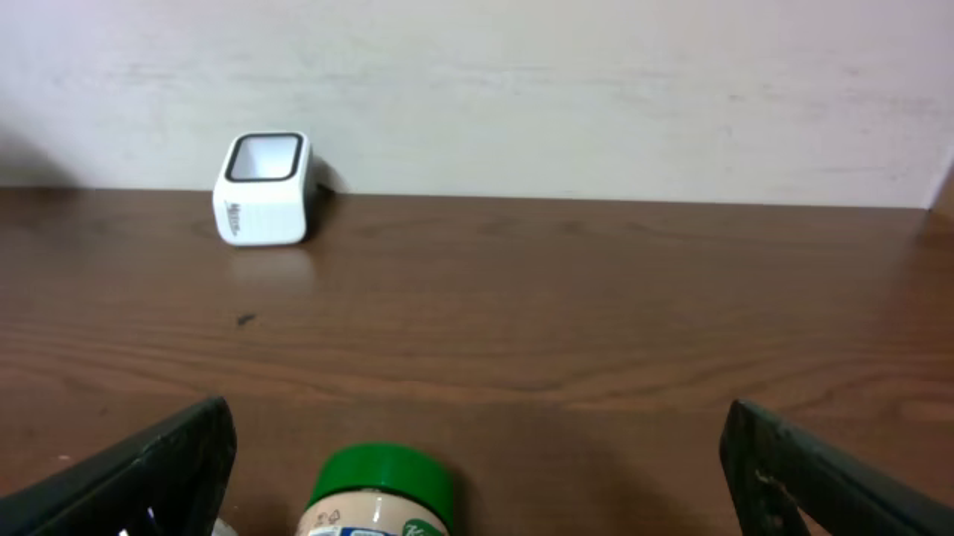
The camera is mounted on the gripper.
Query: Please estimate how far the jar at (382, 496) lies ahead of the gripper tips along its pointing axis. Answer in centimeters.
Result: 6.5
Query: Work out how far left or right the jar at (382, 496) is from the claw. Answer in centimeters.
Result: 3.6 to the left
